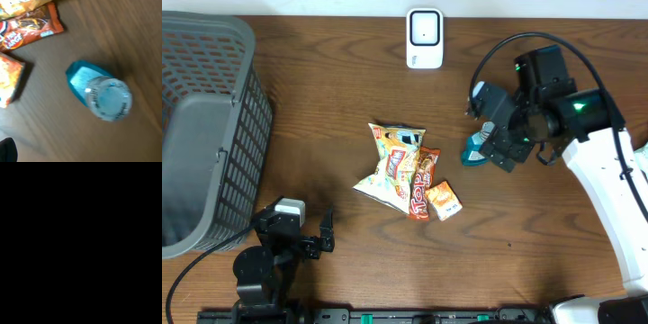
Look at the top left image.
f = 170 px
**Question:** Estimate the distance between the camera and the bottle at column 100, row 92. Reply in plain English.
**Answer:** The bottle at column 100, row 92 is at a depth of 4.8 inches.

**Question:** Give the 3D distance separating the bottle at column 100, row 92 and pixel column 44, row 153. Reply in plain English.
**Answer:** The 3D distance between the bottle at column 100, row 92 and pixel column 44, row 153 comes to 8.9 inches.

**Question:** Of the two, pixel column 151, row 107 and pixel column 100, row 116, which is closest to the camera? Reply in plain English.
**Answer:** Comparing pixel column 151, row 107 with pixel column 100, row 116, the nearer to the camera is pixel column 100, row 116.

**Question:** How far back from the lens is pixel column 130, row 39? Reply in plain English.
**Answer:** The camera is separated from pixel column 130, row 39 by 11.8 inches.

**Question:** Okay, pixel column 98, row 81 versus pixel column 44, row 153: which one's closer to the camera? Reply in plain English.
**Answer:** From the camera's viewpoint, the closer of pixel column 98, row 81 and pixel column 44, row 153 is pixel column 98, row 81.

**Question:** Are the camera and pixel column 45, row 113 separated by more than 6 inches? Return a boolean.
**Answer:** true

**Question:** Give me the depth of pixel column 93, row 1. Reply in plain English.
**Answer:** Pixel column 93, row 1 has a depth from the camera of 11.4 inches.

